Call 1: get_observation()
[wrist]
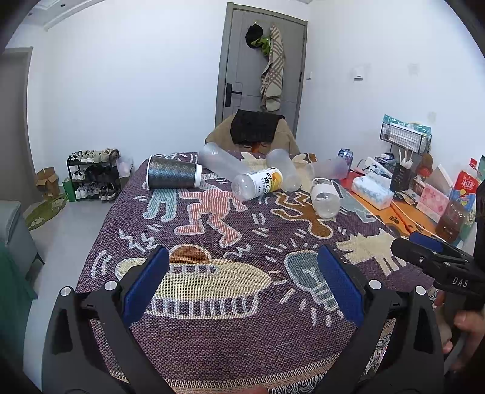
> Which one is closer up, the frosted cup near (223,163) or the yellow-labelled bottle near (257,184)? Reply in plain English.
Of the frosted cup near (223,163) and the yellow-labelled bottle near (257,184), nearest the camera position is the yellow-labelled bottle.
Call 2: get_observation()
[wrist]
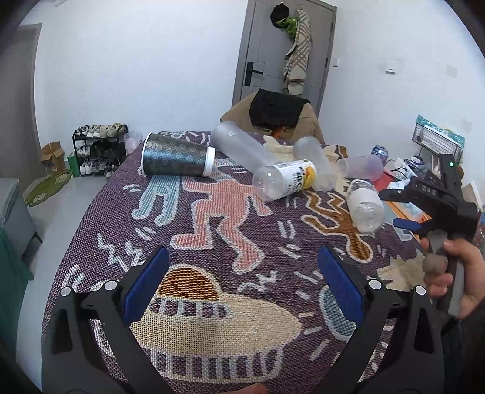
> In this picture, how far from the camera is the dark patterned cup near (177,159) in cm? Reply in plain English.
The camera sees the dark patterned cup near (177,159) at a depth of 32.5 centimeters.
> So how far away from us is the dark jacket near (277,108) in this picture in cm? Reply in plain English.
The dark jacket near (277,108) appears at a camera distance of 94.0 centimeters.
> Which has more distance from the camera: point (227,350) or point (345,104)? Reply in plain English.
Between point (227,350) and point (345,104), the one that lies farther from the camera is point (345,104).
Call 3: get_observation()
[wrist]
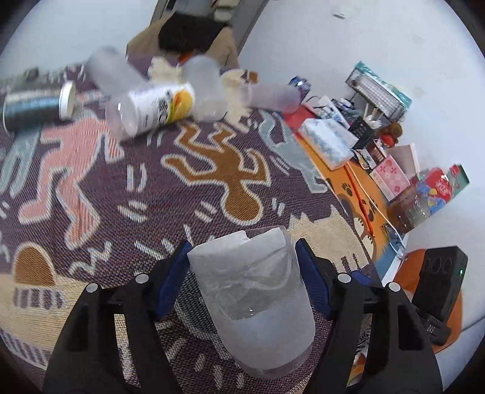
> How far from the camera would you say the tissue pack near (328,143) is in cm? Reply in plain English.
In this image, the depth of the tissue pack near (328,143) is roughly 39.8 centimeters.
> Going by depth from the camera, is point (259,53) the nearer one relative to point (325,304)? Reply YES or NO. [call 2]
NO
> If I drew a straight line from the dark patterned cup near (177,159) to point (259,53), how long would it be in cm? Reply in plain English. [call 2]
The real-world distance between the dark patterned cup near (177,159) and point (259,53) is approximately 157.2 centimeters.
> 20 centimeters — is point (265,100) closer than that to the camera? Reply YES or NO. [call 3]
NO
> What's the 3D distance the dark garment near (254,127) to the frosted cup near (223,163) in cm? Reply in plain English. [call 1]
Going straight from the dark garment near (254,127) to the frosted cup near (223,163) covers 66.7 centimeters.
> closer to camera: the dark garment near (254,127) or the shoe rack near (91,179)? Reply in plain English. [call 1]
Comparing the dark garment near (254,127) with the shoe rack near (91,179), the nearer to the camera is the dark garment.
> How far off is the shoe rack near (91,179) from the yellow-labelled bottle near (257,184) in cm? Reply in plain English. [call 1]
The real-world distance between the yellow-labelled bottle near (257,184) and the shoe rack near (91,179) is approximately 196.8 centimeters.
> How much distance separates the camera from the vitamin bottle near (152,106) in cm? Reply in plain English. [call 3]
The camera's distance to the vitamin bottle near (152,106) comes out to 20.1 centimeters.
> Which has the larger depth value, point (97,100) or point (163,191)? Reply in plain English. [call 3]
From the camera's viewpoint, the farther of point (97,100) and point (163,191) is point (97,100).
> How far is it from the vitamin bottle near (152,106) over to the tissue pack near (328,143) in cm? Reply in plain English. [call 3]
The Euclidean distance from the vitamin bottle near (152,106) to the tissue pack near (328,143) measures 37.5 centimeters.
